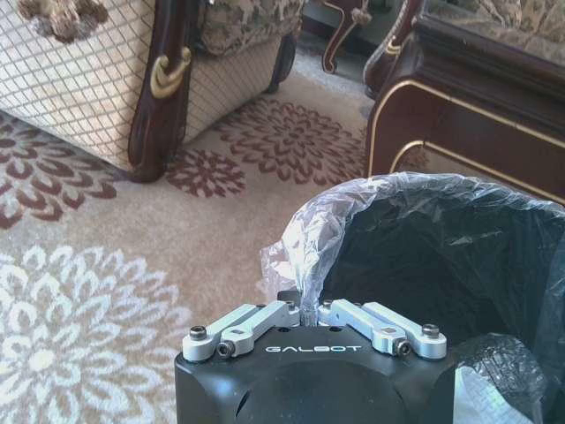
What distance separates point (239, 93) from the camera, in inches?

Around 44.1 in.

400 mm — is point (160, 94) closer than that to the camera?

nope

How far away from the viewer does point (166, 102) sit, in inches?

About 28.3 in from the camera.

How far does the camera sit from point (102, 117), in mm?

About 687 mm.

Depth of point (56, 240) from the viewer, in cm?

I'd estimate 64.8 cm.

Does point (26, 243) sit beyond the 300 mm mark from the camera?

yep

